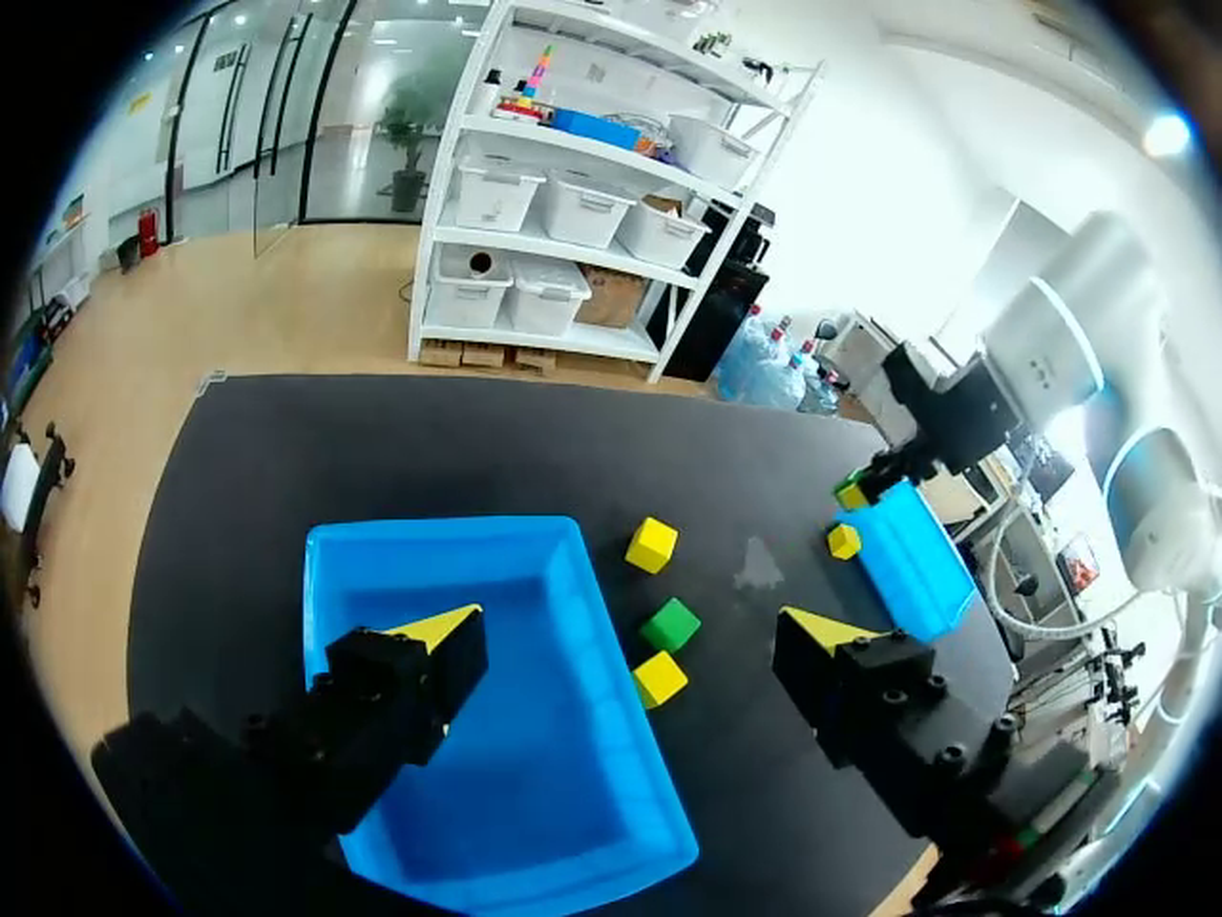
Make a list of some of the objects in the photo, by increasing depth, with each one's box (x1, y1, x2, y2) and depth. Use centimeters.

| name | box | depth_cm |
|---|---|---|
| yellow cube | [632, 651, 687, 709] | 24.5 |
| yellow cube | [834, 481, 869, 510] | 29.6 |
| yellow cube | [626, 518, 678, 573] | 32.1 |
| blue plastic bin | [836, 481, 978, 642] | 36.8 |
| yellow cube | [827, 523, 861, 560] | 43.4 |
| blue plastic bin | [552, 109, 640, 151] | 98.8 |
| white plastic bin | [454, 155, 546, 231] | 102.1 |
| white plastic bin | [668, 115, 758, 189] | 108.2 |
| white plastic bin | [544, 170, 636, 248] | 116.5 |
| white storage shelf | [433, 201, 697, 290] | 117.8 |
| white plastic bin | [426, 245, 514, 329] | 126.9 |
| white plastic bin | [619, 201, 710, 269] | 131.9 |
| white plastic bin | [506, 254, 592, 336] | 136.4 |
| clear plastic water bottle | [745, 353, 806, 411] | 176.1 |
| white storage shelf | [422, 311, 659, 363] | 176.2 |
| clear plastic water bottle | [712, 304, 768, 401] | 184.8 |

